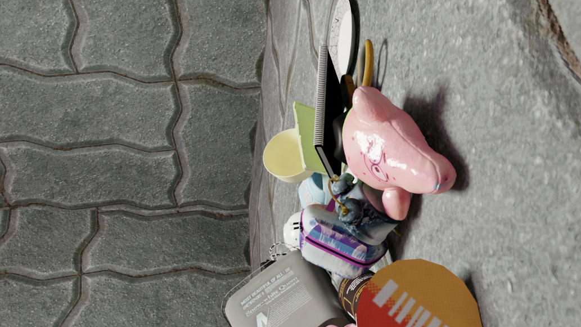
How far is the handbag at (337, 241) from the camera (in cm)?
79.5
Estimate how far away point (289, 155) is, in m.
1.045
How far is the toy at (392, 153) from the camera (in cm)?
64.7
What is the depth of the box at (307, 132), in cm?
102.9
